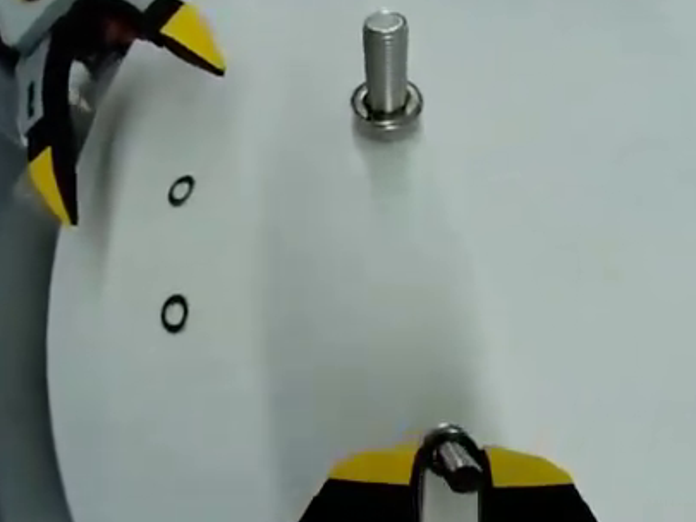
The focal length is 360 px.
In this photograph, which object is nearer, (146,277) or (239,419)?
(239,419)

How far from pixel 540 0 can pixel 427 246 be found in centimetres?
26.2

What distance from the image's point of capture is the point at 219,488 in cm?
13.8

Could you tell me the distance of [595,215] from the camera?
15.4 cm

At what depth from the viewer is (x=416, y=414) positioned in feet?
0.449

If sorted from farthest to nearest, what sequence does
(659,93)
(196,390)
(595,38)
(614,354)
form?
1. (595,38)
2. (659,93)
3. (196,390)
4. (614,354)

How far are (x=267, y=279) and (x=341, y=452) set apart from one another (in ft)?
0.272

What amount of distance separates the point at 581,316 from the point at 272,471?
156mm

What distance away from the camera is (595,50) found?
0.198 meters

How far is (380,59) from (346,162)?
0.057m

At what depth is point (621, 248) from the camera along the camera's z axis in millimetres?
145

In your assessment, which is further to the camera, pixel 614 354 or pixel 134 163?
pixel 134 163

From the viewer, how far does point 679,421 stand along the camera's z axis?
11.0cm

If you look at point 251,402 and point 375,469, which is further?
point 251,402

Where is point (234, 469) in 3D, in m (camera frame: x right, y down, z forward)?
(-0.057, 0.090, 0.140)

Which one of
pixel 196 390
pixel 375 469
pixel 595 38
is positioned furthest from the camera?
pixel 595 38

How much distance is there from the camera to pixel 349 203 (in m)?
0.174

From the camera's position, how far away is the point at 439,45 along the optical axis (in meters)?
0.208

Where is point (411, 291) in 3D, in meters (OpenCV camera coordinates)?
(0.027, 0.013, 0.155)

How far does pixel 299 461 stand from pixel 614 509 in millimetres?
147

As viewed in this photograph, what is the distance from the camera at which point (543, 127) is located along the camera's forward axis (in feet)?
0.576

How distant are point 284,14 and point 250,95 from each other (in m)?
0.099

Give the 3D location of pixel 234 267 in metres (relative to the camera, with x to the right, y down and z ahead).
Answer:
(-0.056, 0.002, 0.172)
